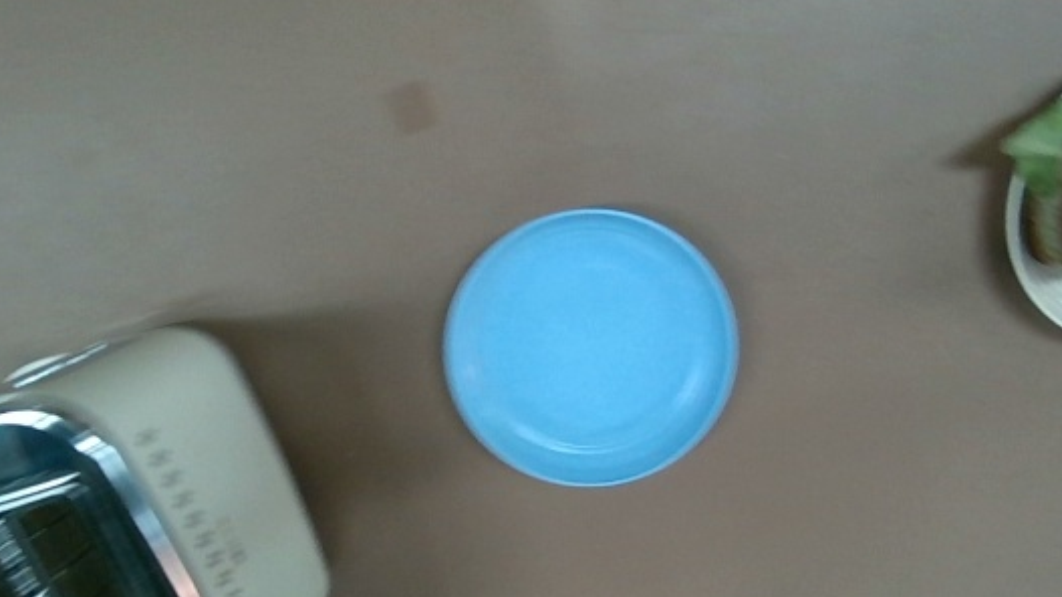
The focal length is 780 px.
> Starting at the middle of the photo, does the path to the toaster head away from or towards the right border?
away from
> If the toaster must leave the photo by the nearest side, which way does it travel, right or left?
left
